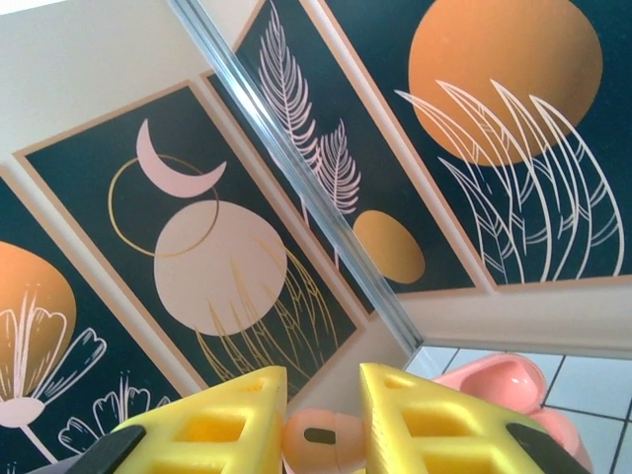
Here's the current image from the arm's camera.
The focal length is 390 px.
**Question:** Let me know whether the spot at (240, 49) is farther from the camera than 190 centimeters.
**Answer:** Nope.

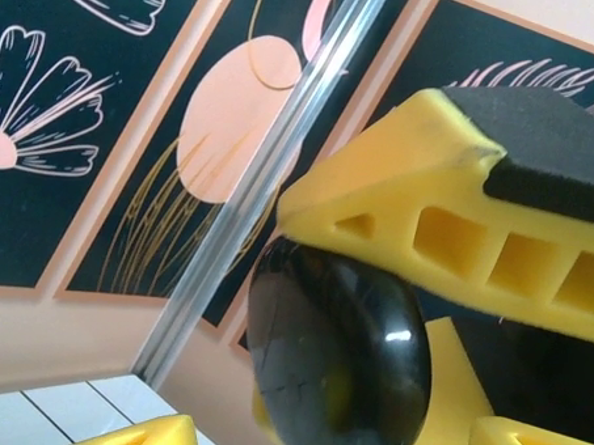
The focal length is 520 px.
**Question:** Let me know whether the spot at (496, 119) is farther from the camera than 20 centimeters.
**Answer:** Nope.

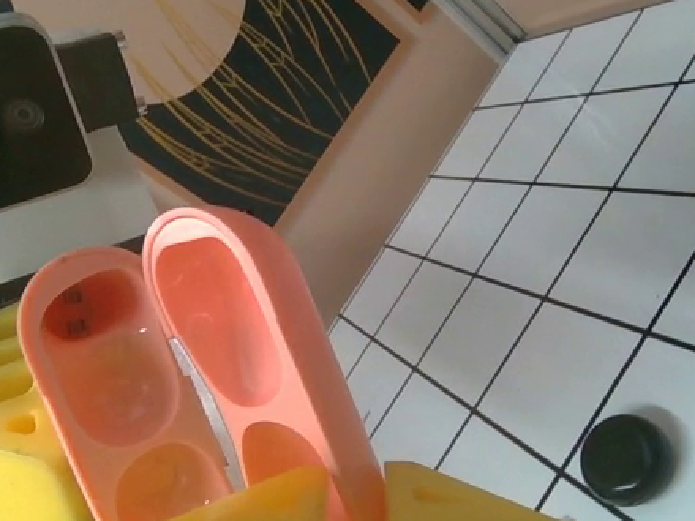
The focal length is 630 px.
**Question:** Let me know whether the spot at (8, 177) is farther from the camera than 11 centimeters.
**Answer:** Yep.

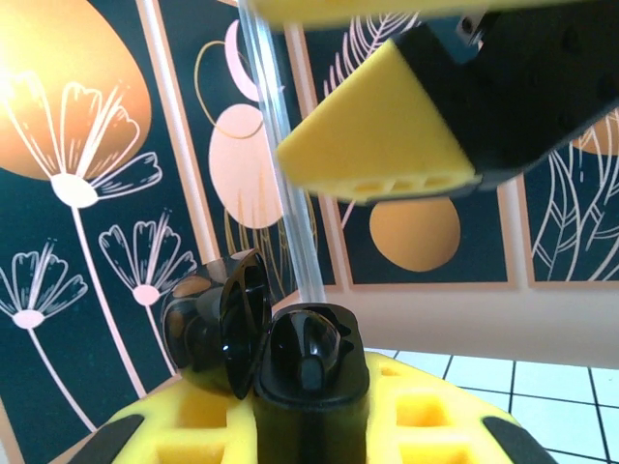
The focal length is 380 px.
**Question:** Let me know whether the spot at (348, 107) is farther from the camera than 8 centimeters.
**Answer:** Yep.

